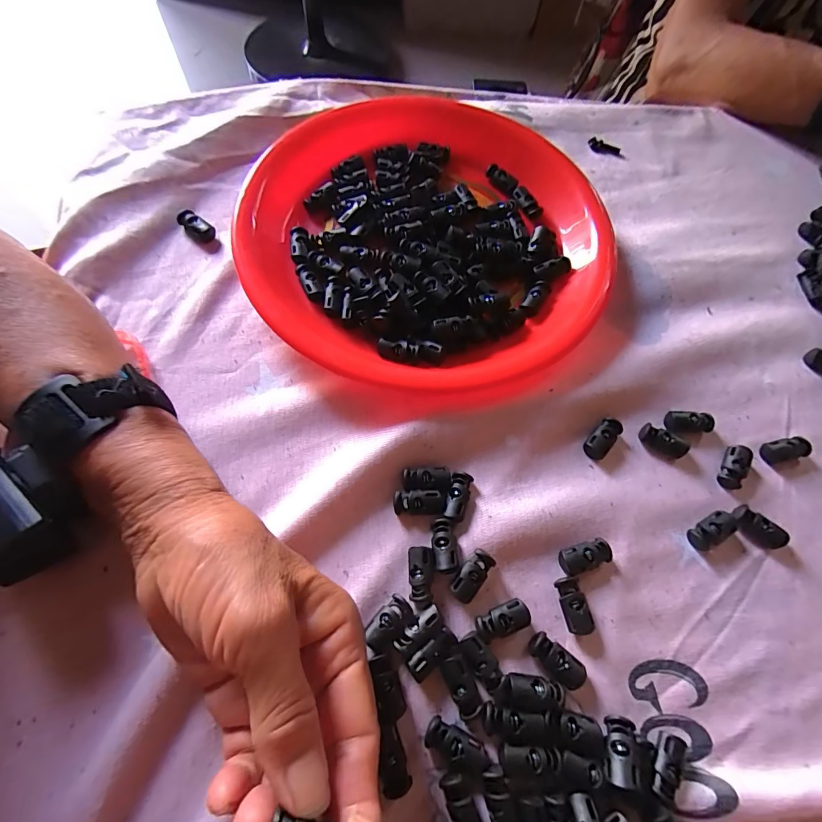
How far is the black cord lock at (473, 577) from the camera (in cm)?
21.8
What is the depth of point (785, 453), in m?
0.257
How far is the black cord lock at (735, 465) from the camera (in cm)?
25.4
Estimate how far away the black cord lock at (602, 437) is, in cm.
25.5
